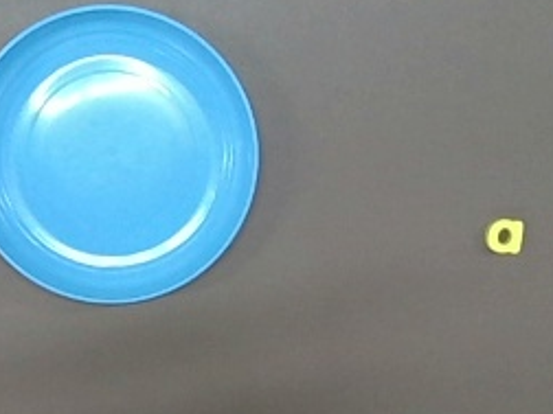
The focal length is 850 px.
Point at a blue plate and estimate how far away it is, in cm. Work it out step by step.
Pixel: (110, 143)
Opposite edges: (110, 5), (110, 303)
Span in pixels = 303 - 5 = 298 px
Actual span ~ 19.9 cm
Distance = focal length * actual span / span in pixels = 850 * 19.9 / 298 = 56.8 cm
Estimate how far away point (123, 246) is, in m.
0.60
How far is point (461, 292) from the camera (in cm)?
61.9
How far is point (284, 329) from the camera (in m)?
0.62
